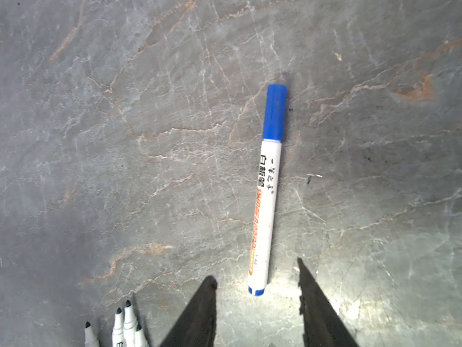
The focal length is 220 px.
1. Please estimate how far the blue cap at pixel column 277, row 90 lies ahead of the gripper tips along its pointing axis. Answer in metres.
~0.086 metres
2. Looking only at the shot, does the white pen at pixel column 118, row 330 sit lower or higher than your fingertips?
lower
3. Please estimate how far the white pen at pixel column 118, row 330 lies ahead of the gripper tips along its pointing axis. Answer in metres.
~0.073 metres
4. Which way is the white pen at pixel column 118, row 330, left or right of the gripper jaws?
left
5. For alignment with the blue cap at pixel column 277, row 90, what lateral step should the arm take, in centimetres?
1.4 centimetres to the right
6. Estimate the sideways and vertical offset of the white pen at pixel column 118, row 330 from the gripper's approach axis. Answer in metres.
0.147 metres to the left, 0.166 metres down
